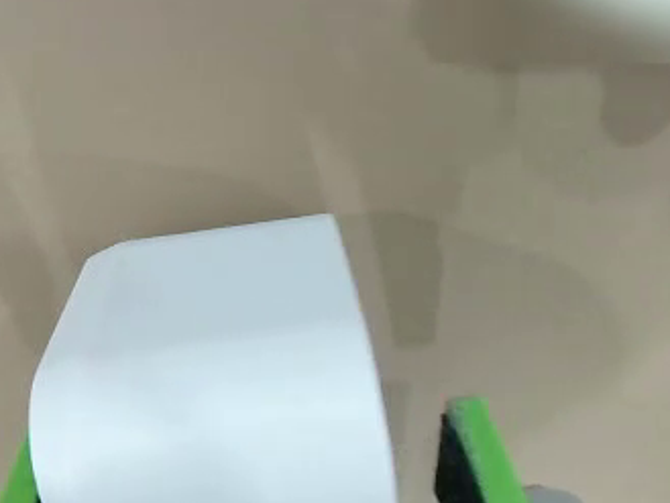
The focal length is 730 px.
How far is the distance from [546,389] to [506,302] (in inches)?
1.13

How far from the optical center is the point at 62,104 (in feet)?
0.442

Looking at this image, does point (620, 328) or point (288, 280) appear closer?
point (288, 280)

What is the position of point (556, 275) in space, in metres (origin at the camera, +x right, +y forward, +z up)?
(0.051, 0.162, -0.005)

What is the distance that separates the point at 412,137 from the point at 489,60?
0.022 metres

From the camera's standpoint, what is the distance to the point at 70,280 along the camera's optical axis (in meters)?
0.149

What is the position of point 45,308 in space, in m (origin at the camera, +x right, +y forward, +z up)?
(-0.063, 0.151, -0.013)

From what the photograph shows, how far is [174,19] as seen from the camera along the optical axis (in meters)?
0.131

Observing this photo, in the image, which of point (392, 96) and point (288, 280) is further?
point (392, 96)

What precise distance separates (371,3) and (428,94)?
0.070ft

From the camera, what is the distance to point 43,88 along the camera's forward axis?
0.133 m

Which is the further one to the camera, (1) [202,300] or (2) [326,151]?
(2) [326,151]

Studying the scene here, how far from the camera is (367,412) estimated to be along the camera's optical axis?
0.090m

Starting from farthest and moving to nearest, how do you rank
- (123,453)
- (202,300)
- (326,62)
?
(326,62) > (202,300) > (123,453)

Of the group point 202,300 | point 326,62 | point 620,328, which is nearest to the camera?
point 202,300

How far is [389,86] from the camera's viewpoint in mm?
141

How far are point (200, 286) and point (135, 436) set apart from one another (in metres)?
0.032

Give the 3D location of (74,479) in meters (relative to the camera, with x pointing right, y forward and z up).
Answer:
(-0.033, 0.088, -0.030)

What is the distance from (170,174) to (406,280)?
0.055 m

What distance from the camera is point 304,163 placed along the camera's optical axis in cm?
14.5

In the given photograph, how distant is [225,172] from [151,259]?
0.088 feet

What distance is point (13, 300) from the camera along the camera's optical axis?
0.491ft

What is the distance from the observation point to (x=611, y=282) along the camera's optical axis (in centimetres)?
16.5
